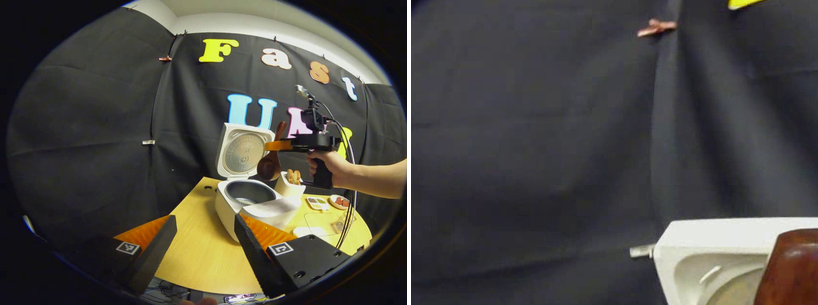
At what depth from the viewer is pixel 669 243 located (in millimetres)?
217

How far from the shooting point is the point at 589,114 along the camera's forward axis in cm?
97.0

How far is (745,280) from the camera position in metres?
0.193

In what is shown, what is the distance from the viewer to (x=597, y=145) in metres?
0.976

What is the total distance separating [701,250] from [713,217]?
1.882ft

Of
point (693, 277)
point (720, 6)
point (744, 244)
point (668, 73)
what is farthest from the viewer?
point (668, 73)

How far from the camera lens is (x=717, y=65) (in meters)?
0.737

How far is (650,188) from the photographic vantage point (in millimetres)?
926

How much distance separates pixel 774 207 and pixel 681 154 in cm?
31.0

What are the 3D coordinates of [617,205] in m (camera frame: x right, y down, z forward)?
(0.010, 0.181, 0.952)

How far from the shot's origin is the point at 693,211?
786 mm

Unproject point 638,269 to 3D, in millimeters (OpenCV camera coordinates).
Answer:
(56, 391, 881)

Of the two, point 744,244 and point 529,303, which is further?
point 529,303

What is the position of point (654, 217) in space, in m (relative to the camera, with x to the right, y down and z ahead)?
(0.121, 0.220, 0.912)

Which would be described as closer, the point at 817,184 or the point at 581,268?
the point at 817,184

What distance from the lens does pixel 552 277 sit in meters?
0.804

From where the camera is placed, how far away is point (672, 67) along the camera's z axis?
34.20 inches

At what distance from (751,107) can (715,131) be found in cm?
11.6

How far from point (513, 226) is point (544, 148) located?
0.254 m

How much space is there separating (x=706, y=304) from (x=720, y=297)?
1.5 cm

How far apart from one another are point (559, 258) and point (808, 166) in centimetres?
69.9

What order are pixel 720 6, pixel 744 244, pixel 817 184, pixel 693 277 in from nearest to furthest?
pixel 744 244, pixel 693 277, pixel 817 184, pixel 720 6

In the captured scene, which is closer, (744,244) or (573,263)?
(744,244)
